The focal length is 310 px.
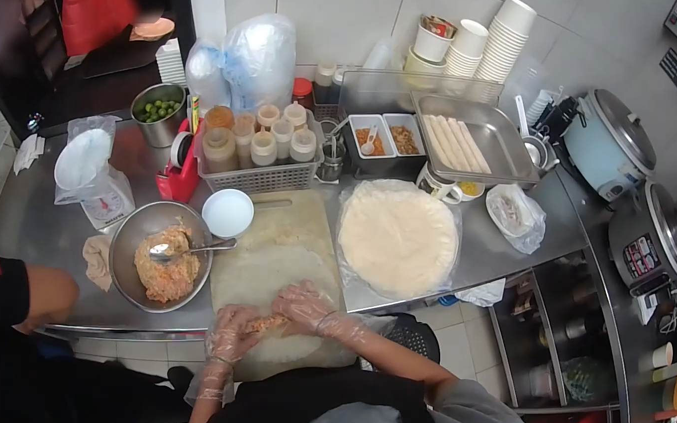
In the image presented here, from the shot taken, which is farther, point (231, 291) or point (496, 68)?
point (496, 68)

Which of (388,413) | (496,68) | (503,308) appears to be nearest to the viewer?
(388,413)

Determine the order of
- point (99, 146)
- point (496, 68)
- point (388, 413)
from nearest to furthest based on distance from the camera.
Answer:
point (388, 413) → point (99, 146) → point (496, 68)

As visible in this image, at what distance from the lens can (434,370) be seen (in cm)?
40.2

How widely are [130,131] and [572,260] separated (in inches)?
68.15

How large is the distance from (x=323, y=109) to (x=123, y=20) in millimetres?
879

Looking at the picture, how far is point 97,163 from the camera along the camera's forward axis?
457 mm

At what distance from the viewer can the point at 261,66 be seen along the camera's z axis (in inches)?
22.24

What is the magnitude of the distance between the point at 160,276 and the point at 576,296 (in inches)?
61.17

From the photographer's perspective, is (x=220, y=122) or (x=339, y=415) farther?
(x=220, y=122)

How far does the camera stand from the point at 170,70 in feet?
2.207

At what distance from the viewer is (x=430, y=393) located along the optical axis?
396mm

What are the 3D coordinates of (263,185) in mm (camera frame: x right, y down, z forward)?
(-161, -56, 648)

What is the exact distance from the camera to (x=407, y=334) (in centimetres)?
99.8

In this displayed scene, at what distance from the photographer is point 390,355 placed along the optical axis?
424mm

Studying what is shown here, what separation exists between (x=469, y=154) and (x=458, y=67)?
0.780ft

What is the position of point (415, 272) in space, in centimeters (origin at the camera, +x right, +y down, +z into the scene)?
(16.4, 13.0, 63.3)

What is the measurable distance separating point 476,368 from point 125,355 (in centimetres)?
182.2

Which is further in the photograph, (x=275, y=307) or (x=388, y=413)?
(x=275, y=307)

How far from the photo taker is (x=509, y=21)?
24.01 inches

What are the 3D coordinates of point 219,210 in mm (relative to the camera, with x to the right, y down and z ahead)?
(-233, -1, 571)

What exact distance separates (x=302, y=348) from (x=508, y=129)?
2.628 feet

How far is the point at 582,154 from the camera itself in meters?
0.903
